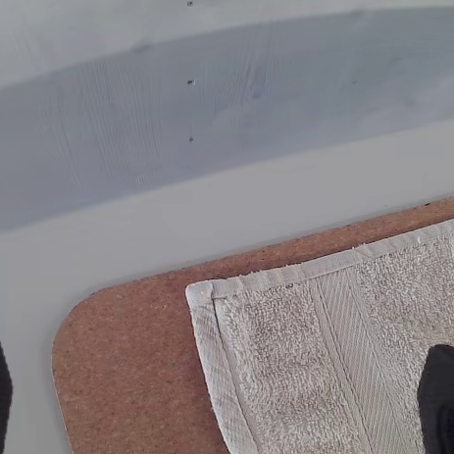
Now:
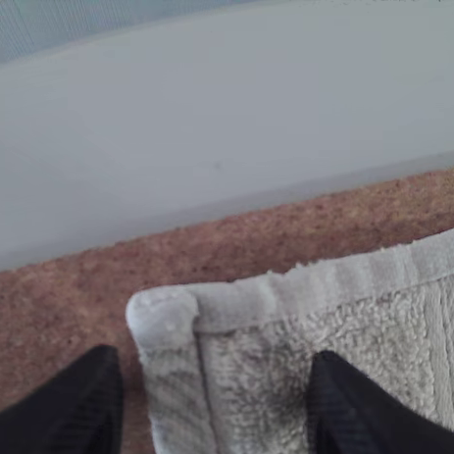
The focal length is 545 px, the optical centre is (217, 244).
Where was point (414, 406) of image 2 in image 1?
[309, 332]
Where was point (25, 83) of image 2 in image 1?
[138, 206]
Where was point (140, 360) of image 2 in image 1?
[191, 313]
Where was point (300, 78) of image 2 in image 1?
[252, 201]
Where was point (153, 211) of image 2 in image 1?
[194, 256]
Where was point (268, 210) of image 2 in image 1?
[239, 253]
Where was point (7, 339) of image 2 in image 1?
[135, 308]
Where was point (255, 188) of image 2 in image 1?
[234, 246]
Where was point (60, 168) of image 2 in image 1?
[156, 240]
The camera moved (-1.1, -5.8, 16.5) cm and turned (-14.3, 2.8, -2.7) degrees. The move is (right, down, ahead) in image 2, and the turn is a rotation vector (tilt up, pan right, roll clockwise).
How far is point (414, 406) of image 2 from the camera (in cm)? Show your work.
In image 1: (309, 332)
Lens distortion: too large to triangulate
Depth ≈ 10.9 cm
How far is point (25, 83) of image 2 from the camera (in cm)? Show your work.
In image 1: (138, 206)
Lens distortion: too large to triangulate
Depth ≈ 11.0 cm
